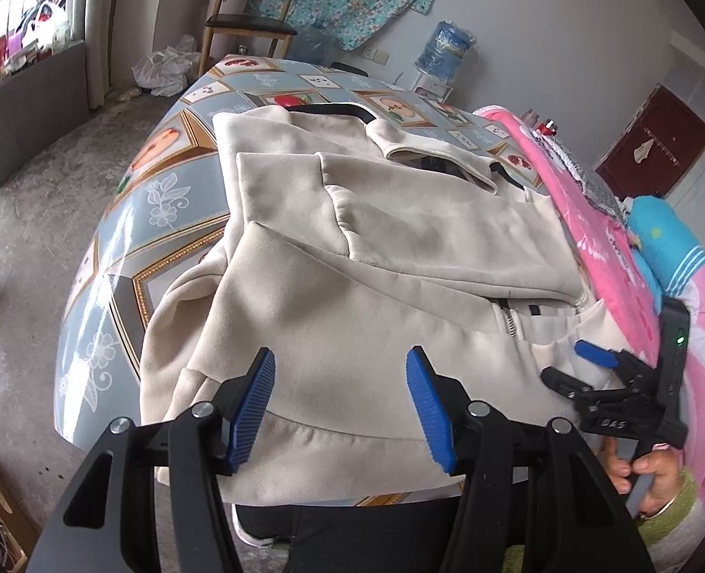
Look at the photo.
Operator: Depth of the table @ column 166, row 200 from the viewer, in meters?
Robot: 0.187
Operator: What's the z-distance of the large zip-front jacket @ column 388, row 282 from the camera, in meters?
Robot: 0.186
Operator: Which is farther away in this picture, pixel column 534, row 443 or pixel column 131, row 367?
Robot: pixel column 131, row 367
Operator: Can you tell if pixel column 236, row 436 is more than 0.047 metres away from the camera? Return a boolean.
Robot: True
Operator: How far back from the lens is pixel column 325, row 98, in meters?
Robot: 0.380
